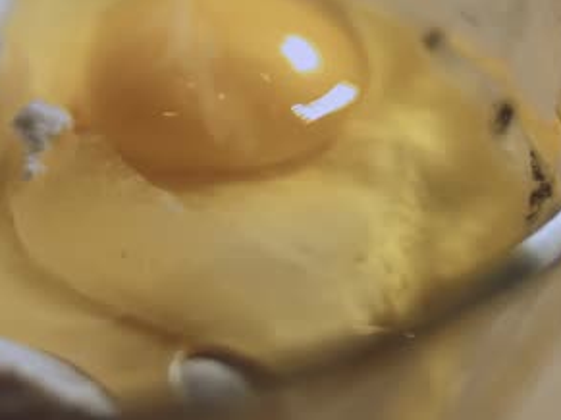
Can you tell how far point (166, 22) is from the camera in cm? Roughly 26.8 cm.
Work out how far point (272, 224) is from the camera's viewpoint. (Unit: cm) Roughly 24.4 cm.
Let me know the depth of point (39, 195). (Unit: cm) Roughly 24.8 cm.
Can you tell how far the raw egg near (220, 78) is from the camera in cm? Roughly 25.7 cm.
